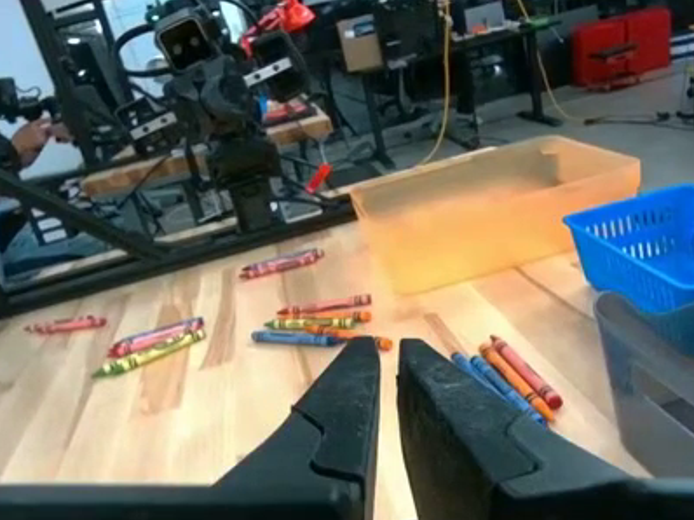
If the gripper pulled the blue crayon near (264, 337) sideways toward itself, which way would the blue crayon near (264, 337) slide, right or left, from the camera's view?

right

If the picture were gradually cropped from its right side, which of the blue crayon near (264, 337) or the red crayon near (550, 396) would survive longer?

the blue crayon

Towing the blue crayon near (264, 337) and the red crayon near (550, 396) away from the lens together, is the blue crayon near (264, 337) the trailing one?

no

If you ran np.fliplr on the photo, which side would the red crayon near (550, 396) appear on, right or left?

left

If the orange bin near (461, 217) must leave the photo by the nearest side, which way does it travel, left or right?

right

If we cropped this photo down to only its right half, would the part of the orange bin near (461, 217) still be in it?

yes

